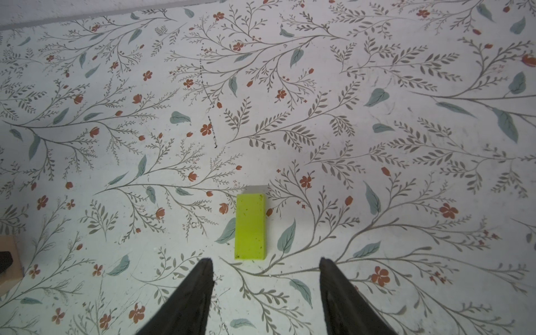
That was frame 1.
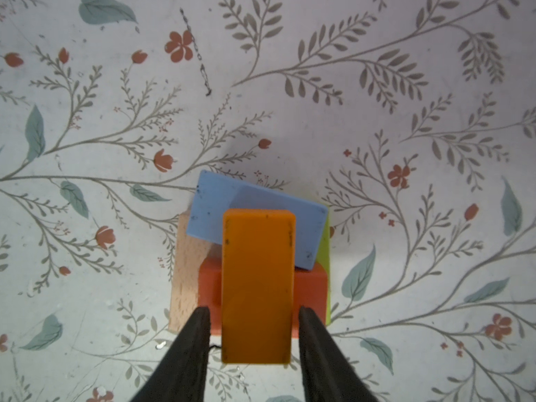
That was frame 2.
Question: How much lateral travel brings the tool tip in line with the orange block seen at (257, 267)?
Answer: right by 0.1 in

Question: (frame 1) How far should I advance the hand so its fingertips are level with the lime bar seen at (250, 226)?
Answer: 3.1 in

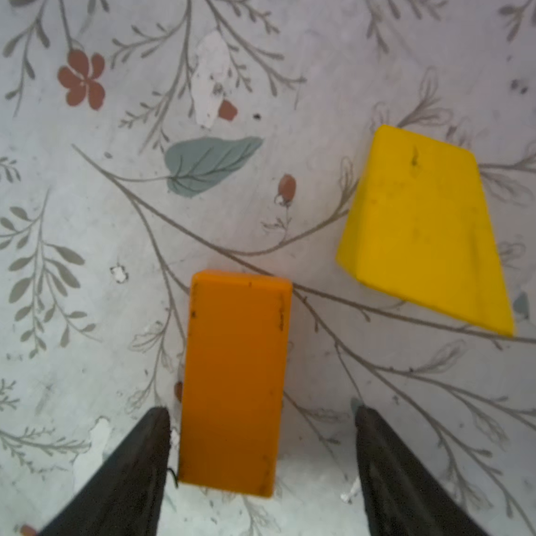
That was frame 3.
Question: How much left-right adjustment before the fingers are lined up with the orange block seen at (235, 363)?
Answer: left by 0.3 in

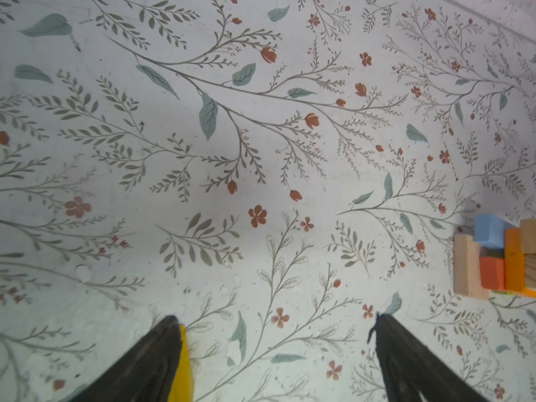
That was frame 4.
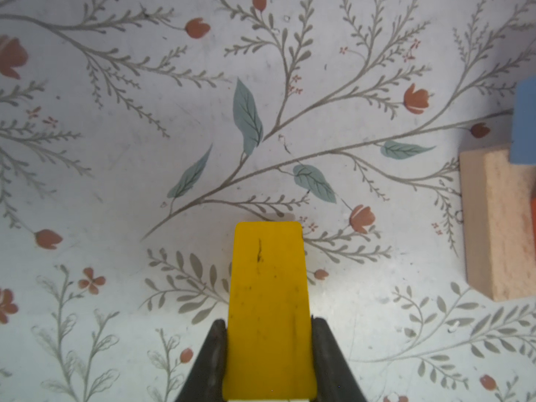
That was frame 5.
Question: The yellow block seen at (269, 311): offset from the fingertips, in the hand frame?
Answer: left by 0.0 in, up by 0.5 in and back by 0.0 in

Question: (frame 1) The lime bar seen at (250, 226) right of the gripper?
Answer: no

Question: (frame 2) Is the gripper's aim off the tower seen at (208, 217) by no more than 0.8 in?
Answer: no

